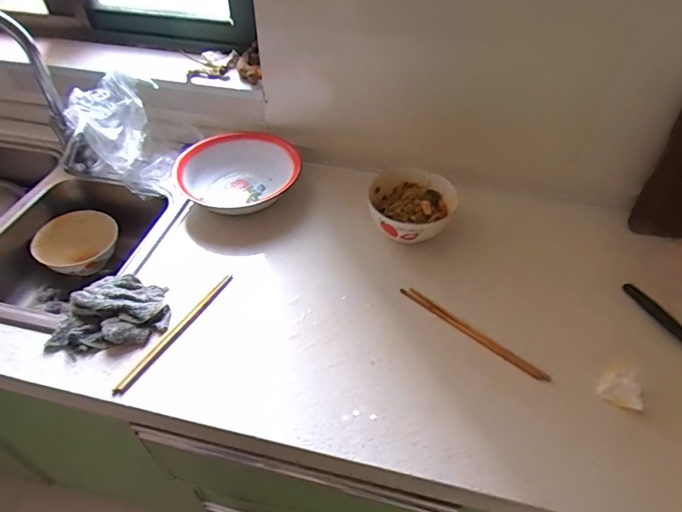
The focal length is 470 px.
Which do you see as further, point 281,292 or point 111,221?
point 111,221

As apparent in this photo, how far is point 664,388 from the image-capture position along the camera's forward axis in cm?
63.4

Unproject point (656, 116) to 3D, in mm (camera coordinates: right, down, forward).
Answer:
(741, -327, 1111)

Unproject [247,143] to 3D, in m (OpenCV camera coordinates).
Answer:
(-0.193, -0.233, 0.979)

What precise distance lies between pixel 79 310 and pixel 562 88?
1.09 m

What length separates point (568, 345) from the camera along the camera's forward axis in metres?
0.69

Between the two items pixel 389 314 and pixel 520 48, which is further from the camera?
pixel 520 48

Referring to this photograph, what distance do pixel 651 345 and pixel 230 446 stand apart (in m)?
0.61

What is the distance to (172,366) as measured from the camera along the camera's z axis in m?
0.64

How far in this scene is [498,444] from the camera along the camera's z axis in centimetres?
60.1

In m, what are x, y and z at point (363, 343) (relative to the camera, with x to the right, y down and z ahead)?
(0.032, 0.126, 0.685)

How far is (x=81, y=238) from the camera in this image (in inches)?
37.06

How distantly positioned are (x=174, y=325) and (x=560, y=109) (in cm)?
97.9

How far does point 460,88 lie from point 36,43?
2.990 feet

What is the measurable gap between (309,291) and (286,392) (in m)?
0.17

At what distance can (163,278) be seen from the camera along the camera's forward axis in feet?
2.45

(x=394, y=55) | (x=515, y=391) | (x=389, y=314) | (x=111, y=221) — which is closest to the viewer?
(x=515, y=391)

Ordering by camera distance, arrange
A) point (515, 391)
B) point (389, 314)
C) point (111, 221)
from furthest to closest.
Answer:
1. point (111, 221)
2. point (389, 314)
3. point (515, 391)

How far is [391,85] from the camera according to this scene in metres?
1.07

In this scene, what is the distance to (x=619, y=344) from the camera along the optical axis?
0.68 m

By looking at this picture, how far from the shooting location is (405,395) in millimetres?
642

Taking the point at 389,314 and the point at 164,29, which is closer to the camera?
the point at 389,314

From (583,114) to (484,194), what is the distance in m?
0.47
